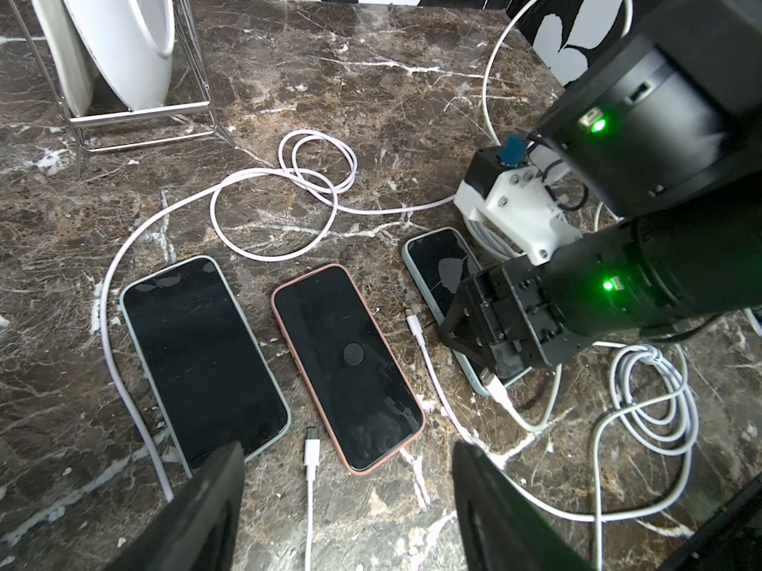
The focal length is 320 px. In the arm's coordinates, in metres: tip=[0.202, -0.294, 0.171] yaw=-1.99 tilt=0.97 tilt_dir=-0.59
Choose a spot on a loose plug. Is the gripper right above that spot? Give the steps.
Loose plug: pixel (312, 445)
Where the gripper would land: (294, 456)
Gap right in the image ≈ 0.012 m
Gap up in the image ≈ 0.007 m
Image right, in the arm's axes = (cos(yaw), sin(yaw)) = (cos(-1.99), sin(-1.99)) = (-0.407, -0.913)
Image up, in the arm's axes = (-sin(yaw), cos(yaw)) = (0.913, -0.407)
Move = gap right × image right + gap up × image up = 0.012 × (-0.407, -0.913) + 0.007 × (0.913, -0.407) = (0.002, -0.014) m
New position = tip + move = (0.202, -0.294) + (0.002, -0.014) = (0.204, -0.308) m
Distance to move = √(0.002² + (-0.014)²) = 0.014 m
Lined up (within 0.02 m)? 0.014 < 0.02, so yes
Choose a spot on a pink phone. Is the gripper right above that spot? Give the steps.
Pink phone: pixel (345, 368)
Where the gripper would land: (294, 456)
Gap right in the image ≈ 0.036 m
Gap up in the image ≈ 0.060 m
Image right, in the arm's axes = (cos(yaw), sin(yaw)) = (cos(-1.99), sin(-1.99)) = (-0.407, -0.913)
Image up, in the arm's axes = (-sin(yaw), cos(yaw)) = (0.913, -0.407)
Move = gap right × image right + gap up × image up = 0.036 × (-0.407, -0.913) + 0.060 × (0.913, -0.407) = (0.040, -0.057) m
New position = tip + move = (0.202, -0.294) + (0.040, -0.057) = (0.242, -0.351) m
Distance to move = √(0.040² + (-0.057)²) = 0.070 m
Lined up (within 0.02 m)? 0.070 ≥ 0.02, so no
